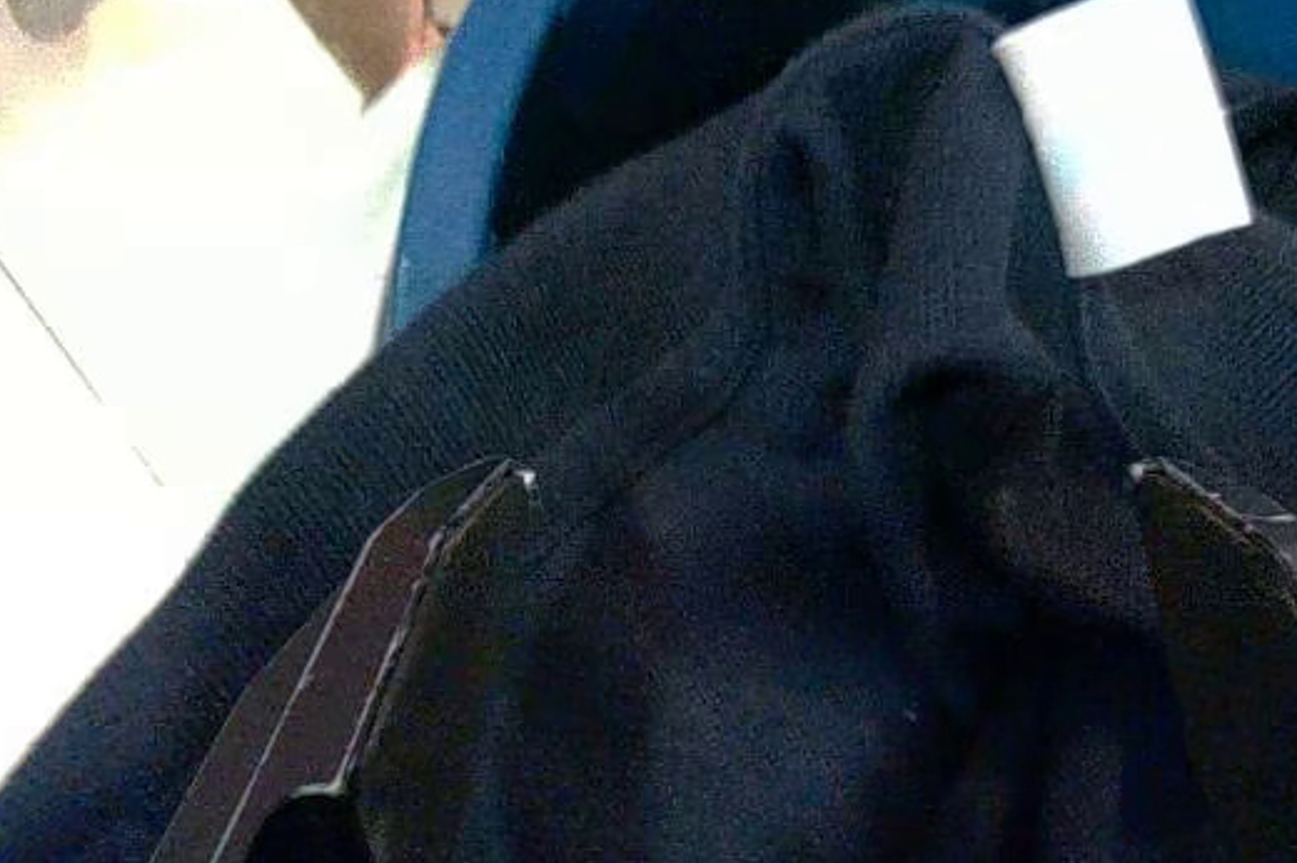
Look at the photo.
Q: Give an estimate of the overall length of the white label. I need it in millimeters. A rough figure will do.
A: 35 millimetres
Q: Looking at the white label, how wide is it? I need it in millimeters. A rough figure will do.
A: 24 millimetres
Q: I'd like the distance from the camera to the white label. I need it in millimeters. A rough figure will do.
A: 134 millimetres
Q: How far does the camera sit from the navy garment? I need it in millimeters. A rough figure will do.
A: 129 millimetres
